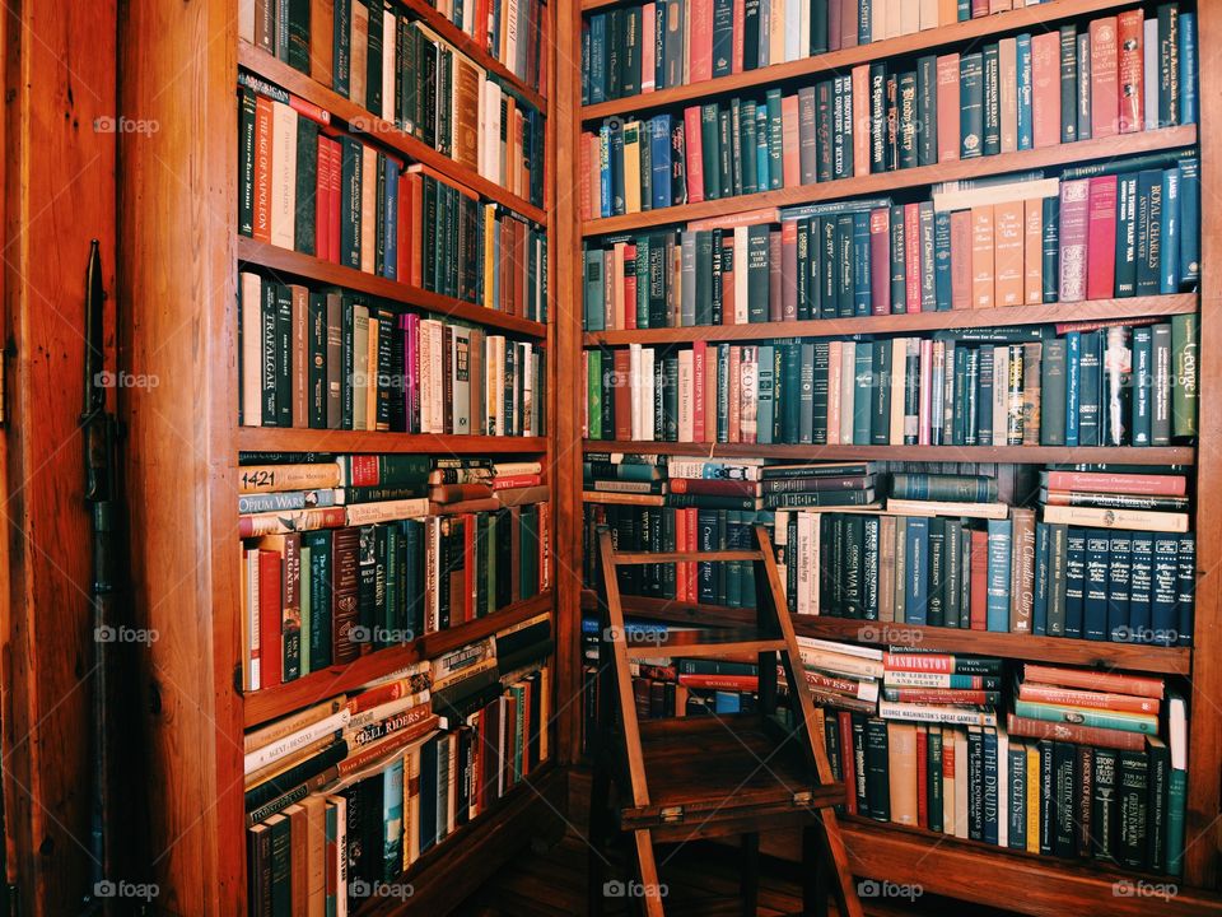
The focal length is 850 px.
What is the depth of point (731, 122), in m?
1.883
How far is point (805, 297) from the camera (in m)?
1.829
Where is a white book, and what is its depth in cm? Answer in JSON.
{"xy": [283, 175], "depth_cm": 134.1}
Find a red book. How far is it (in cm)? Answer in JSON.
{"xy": [1130, 71], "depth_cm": 156.5}
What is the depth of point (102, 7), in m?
1.258
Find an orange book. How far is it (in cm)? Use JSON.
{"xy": [1045, 88], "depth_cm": 162.3}
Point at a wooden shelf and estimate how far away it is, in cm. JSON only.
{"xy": [905, 324], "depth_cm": 173.3}
